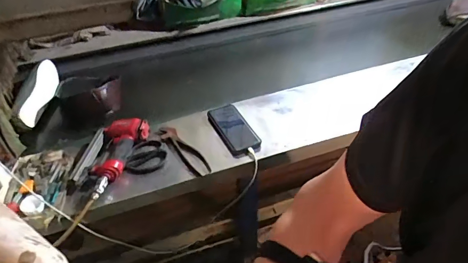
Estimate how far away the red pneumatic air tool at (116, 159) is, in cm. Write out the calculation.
Opposite edges: (147, 121), (91, 197)
Physical size across the view ≈ 23.9 cm
Size in the image = √((147 − 91)² + (197 − 121)²) = 94 px
Focal length ≈ 370 px
Depth = focal length × physical size / size in the image = 370 × 23.9 / 94 = 94.1 cm
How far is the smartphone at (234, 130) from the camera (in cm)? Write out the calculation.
Opposite edges: (214, 108), (245, 153)
Physical size across the view ≈ 14.8 cm
Size in the image = √((245 − 214)² + (153 − 108)²) = 55 px
Depth = focal length × physical size / size in the image = 370 × 14.8 / 55 = 99.6 cm
